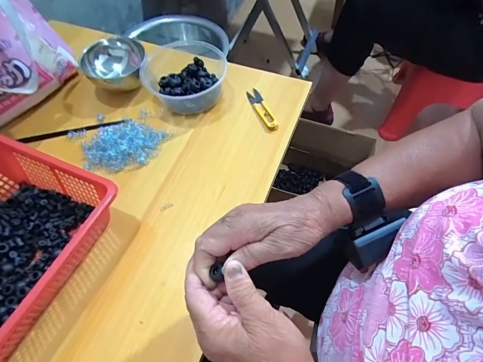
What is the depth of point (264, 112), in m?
0.535
